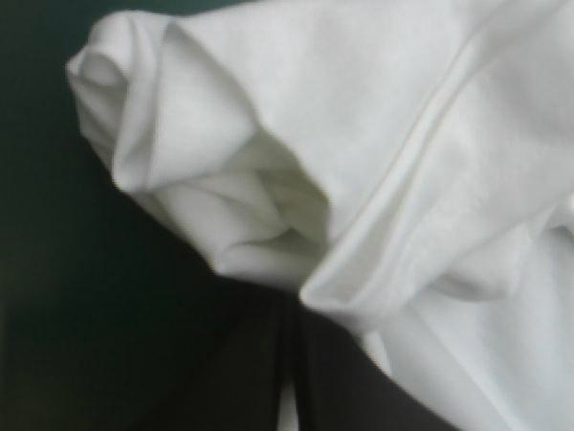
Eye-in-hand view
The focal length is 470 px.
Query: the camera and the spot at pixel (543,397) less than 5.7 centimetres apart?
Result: No.
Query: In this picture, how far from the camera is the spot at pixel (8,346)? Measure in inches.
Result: 4.8 inches.
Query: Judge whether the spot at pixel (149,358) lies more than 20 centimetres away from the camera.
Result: No.
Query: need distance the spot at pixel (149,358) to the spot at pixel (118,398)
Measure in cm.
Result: 1.3 centimetres.
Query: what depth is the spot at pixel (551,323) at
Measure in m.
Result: 0.138 metres.
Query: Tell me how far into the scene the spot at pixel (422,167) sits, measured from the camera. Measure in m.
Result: 0.103 metres.
